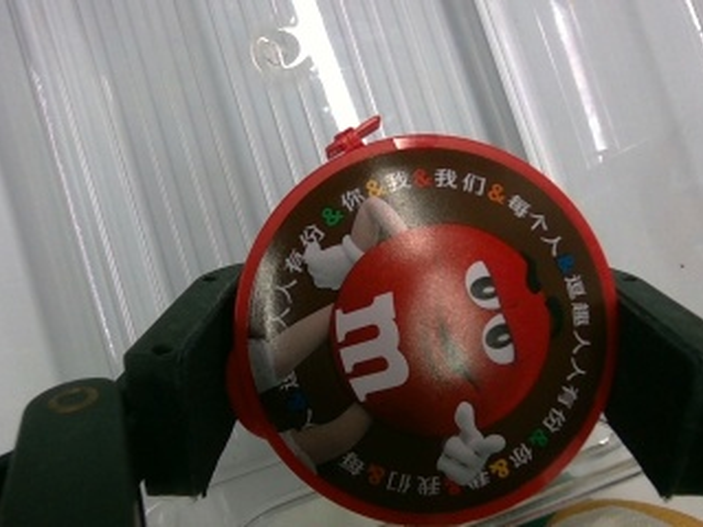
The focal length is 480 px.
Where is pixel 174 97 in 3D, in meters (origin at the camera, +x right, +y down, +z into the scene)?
(-0.057, -0.054, 0.157)

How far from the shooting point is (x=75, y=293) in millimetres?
151

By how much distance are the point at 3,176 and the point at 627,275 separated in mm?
176

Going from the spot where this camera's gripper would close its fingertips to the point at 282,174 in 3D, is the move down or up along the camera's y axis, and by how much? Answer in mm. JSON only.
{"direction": "up", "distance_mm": 38}

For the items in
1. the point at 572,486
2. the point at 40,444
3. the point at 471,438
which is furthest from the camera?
the point at 572,486

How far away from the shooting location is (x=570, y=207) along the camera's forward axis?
8.2cm

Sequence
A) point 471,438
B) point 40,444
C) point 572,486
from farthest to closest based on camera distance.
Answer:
point 572,486, point 471,438, point 40,444

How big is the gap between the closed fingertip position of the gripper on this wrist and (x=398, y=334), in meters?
0.031

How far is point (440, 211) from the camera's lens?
82mm

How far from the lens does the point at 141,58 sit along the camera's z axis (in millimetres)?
158

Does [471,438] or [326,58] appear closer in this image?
[471,438]

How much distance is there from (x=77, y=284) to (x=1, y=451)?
5.4cm

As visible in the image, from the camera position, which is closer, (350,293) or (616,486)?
(350,293)

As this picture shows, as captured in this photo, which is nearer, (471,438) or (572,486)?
(471,438)

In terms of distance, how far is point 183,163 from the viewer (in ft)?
0.511

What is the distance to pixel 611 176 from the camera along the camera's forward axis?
0.164 meters

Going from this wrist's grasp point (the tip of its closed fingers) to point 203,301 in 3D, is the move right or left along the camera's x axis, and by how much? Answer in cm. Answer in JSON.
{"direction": "left", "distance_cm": 3.9}

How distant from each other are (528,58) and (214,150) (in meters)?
0.114

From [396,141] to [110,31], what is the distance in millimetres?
127

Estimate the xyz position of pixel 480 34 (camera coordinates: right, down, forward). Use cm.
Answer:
(4.6, -8.1, 16.6)

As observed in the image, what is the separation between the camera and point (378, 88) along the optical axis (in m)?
0.162

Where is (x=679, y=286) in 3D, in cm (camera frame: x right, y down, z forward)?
(11.6, 0.8, 16.2)

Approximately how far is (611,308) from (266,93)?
12.5cm

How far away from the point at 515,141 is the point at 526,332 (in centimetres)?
10.2

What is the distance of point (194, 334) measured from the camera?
0.073 m

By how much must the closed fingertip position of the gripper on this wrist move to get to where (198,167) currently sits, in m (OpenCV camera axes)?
(-0.063, -0.039, 0.044)

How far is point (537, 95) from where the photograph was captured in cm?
16.5
